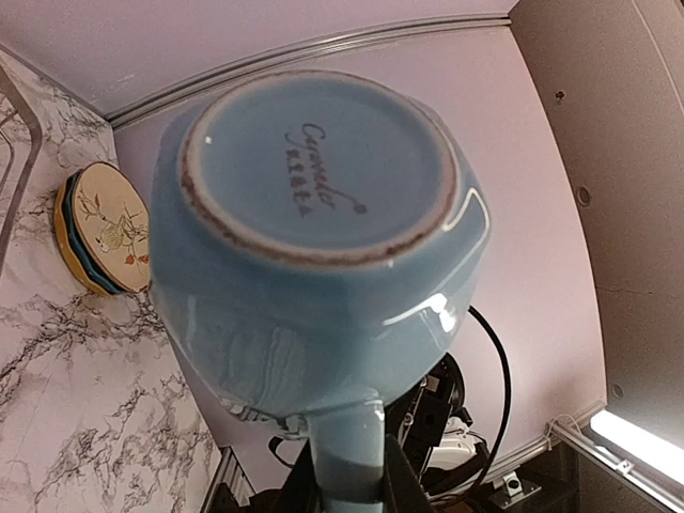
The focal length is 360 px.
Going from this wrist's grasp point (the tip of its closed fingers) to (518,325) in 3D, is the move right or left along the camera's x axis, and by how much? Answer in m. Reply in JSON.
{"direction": "right", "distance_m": 0.376}

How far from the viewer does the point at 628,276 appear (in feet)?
4.818

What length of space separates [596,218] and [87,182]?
2.115 m

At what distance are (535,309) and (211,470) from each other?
0.748m

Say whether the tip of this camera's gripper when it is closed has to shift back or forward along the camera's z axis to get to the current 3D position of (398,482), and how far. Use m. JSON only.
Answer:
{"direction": "back", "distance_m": 0.025}

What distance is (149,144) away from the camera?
0.634 meters

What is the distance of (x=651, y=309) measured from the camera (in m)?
1.331

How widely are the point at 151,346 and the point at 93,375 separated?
0.179 meters

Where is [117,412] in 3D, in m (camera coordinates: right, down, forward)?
(-0.293, 0.188, 0.366)

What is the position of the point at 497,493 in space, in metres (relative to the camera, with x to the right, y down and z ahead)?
(0.368, 0.567, 0.717)

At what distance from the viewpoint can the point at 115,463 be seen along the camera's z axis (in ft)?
1.041

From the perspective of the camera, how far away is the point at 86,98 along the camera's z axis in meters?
0.492

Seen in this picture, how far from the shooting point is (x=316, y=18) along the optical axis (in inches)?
22.42

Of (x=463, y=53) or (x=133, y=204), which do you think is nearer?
(x=133, y=204)

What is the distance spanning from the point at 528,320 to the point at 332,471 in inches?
30.96

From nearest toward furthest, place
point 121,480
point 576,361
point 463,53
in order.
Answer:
point 121,480
point 463,53
point 576,361

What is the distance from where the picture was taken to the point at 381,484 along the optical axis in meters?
0.070

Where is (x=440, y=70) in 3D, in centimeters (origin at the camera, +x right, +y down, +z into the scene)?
(20.2, -42.5, 69.7)

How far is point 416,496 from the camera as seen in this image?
0.062 m

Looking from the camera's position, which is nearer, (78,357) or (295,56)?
(78,357)

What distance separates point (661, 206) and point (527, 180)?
3.309 ft

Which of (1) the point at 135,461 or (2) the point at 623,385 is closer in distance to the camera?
(1) the point at 135,461

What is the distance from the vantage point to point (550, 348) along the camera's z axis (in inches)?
29.31

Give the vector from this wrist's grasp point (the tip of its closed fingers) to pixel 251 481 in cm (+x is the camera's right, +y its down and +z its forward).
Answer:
(-21.7, 43.0, 58.9)

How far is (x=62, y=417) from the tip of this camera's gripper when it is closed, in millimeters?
357

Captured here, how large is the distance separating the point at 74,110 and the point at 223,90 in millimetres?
304

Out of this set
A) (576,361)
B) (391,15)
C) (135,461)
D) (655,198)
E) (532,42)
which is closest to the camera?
(135,461)
